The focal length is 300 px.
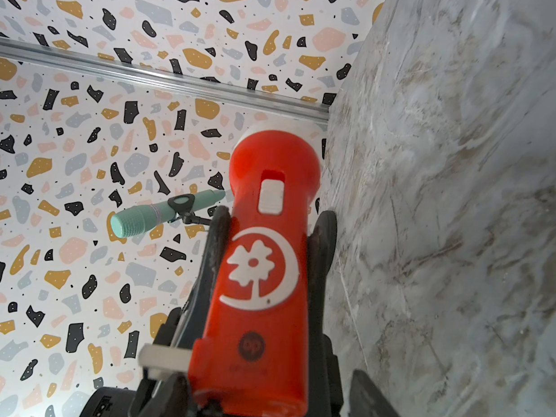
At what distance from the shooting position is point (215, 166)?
2.455 feet

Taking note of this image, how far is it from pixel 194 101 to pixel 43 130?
36.9 cm

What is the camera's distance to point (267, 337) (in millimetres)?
89

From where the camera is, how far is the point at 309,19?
1.846 feet

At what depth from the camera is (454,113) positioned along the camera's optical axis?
249mm

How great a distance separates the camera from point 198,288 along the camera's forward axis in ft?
0.371

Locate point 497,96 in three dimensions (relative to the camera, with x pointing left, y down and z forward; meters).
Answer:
(-0.144, -0.068, 0.205)

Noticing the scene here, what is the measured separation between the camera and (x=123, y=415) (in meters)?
0.186

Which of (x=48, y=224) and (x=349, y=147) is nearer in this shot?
(x=349, y=147)

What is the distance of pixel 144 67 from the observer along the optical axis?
74.1cm

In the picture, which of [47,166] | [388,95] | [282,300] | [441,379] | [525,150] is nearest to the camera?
[282,300]

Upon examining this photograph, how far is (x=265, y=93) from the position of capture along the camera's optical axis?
0.769 metres

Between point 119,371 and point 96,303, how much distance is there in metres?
0.147

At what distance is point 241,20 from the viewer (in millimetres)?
582

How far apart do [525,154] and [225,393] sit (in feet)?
0.639

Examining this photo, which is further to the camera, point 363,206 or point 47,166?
point 47,166

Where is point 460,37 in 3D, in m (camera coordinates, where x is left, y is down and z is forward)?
(-0.150, -0.131, 0.257)

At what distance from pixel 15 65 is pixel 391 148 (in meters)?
0.911

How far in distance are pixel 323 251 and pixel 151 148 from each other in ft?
2.368

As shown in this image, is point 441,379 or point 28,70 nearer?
point 441,379

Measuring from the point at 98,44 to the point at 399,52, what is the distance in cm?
67.2

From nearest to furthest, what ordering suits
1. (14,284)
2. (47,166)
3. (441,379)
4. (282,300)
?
(282,300)
(441,379)
(14,284)
(47,166)

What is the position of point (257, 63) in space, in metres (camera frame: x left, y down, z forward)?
(0.046, -0.301, 0.679)
